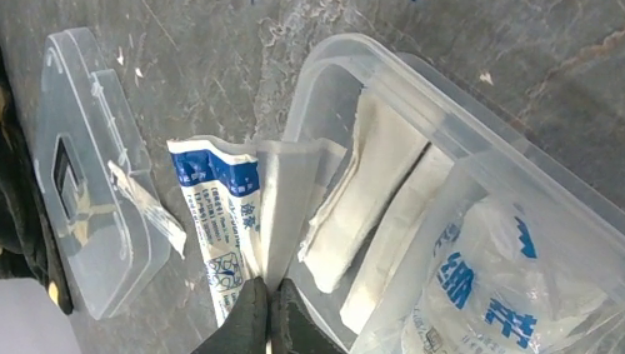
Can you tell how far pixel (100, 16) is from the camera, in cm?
Roughly 33.4 cm from the viewpoint.
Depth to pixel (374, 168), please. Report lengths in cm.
It's about 16.4 cm away.
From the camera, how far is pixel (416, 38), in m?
The depth is 0.154 m.
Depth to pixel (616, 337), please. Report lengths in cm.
It's about 12.7 cm away.
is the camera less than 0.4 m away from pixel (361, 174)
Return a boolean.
True
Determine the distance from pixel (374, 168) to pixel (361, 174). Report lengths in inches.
That's roughly 0.2 in.
